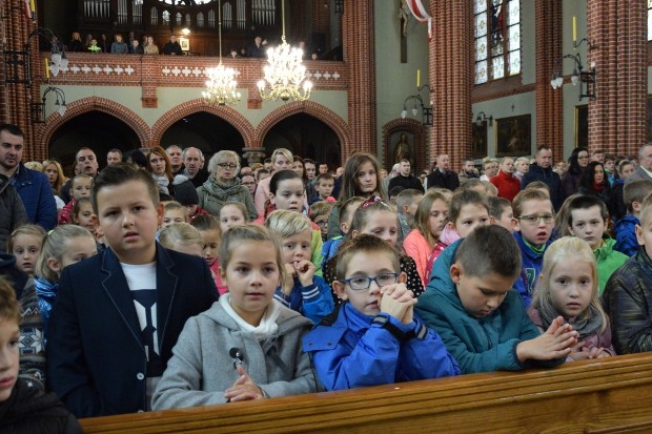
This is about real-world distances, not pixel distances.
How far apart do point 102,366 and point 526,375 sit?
1338 millimetres

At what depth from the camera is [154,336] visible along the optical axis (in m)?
2.50

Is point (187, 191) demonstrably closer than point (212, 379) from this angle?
No

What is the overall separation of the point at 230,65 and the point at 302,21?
21.2 feet

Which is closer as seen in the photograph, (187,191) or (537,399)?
(537,399)

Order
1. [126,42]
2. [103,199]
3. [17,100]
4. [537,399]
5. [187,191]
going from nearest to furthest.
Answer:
[537,399] → [103,199] → [187,191] → [17,100] → [126,42]

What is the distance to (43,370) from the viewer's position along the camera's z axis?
2392mm

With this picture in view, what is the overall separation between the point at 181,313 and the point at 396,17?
840 inches

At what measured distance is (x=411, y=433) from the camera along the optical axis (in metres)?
2.02

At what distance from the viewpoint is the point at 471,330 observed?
2.54 meters

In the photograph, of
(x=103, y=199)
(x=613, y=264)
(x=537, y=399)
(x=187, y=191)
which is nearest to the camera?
(x=537, y=399)

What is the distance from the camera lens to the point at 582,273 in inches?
110

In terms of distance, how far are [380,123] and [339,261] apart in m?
20.4

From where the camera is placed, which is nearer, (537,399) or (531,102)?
(537,399)

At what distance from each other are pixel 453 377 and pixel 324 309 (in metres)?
1.52

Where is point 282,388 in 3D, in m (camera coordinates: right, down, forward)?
(-0.14, 0.54, 2.31)

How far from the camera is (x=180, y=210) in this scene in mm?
4975

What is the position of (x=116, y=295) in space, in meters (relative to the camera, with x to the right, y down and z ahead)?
(-0.69, 0.26, 2.47)

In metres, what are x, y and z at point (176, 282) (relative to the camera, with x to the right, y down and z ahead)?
(-0.51, 0.23, 2.57)

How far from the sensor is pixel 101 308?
2.44 m

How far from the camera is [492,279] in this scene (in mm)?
2468

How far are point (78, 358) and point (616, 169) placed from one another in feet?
28.3

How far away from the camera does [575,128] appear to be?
18.6 m
